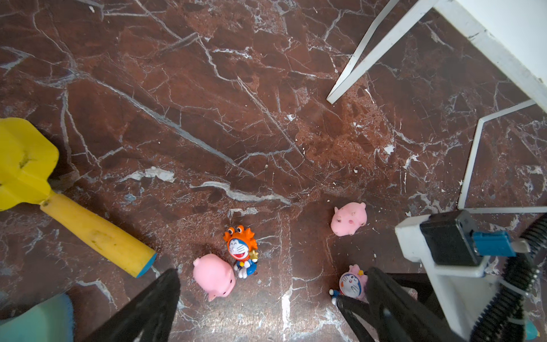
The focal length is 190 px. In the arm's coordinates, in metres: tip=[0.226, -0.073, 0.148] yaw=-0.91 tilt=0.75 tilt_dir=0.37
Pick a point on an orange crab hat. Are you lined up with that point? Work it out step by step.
Orange crab hat: at (241, 251)
Going straight down, the gripper lands at: (241, 249)
Error right in the image ≈ 0.000 m
Error up in the image ≈ -0.002 m
Image right, in the arm's axes = (cos(yaw), sin(yaw)) = (cos(-0.91), sin(-0.91)) = (0.614, -0.790)
Image up, in the arm's axes = (-sin(yaw), cos(yaw)) = (0.790, 0.614)
Move = error right · image right + error up · image up = 0.000 · (0.614, -0.790) + (-0.002) · (0.790, 0.614) = (-0.002, -0.001) m
New position = tip + move = (0.226, -0.073) + (-0.002, -0.001) = (0.224, -0.074) m
Length of the move = √((-0.002)² + (-0.001)²) = 0.002 m
Lined up (within 0.02 m)? 0.002 < 0.02, so yes
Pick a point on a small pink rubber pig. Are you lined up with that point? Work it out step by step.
Small pink rubber pig: at (214, 276)
Going straight down, the gripper lands at: (241, 249)
Error right in the image ≈ -0.026 m
Error up in the image ≈ -0.024 m
Image right, in the arm's axes = (cos(yaw), sin(yaw)) = (cos(-0.91), sin(-0.91)) = (0.614, -0.790)
Image up, in the arm's axes = (-sin(yaw), cos(yaw)) = (0.790, 0.614)
Move = error right · image right + error up · image up = -0.026 · (0.614, -0.790) + (-0.024) · (0.790, 0.614) = (-0.035, 0.006) m
New position = tip + move = (0.226, -0.073) + (-0.035, 0.006) = (0.191, -0.067) m
Length of the move = √((-0.035)² + 0.006²) = 0.036 m
Lined up (within 0.02 m)? 0.036 ≥ 0.02, so no
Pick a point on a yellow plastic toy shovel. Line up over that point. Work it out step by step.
Yellow plastic toy shovel: at (59, 204)
Going straight down, the gripper lands at: (241, 249)
Error right in the image ≈ -0.163 m
Error up in the image ≈ 0.041 m
Image right, in the arm's axes = (cos(yaw), sin(yaw)) = (cos(-0.91), sin(-0.91)) = (0.614, -0.790)
Image up, in the arm's axes = (-sin(yaw), cos(yaw)) = (0.790, 0.614)
Move = error right · image right + error up · image up = -0.163 · (0.614, -0.790) + 0.041 · (0.790, 0.614) = (-0.068, 0.154) m
New position = tip + move = (0.226, -0.073) + (-0.068, 0.154) = (0.158, 0.081) m
Length of the move = √((-0.068)² + 0.154²) = 0.168 m
Lined up before moving (within 0.02 m)? 0.168 ≥ 0.02, so no
